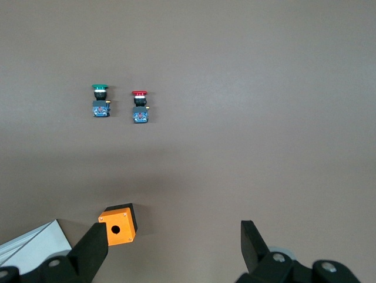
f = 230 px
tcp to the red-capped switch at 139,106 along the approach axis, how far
Close to 41.6 cm.
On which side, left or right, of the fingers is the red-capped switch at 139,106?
Confirmed: left.
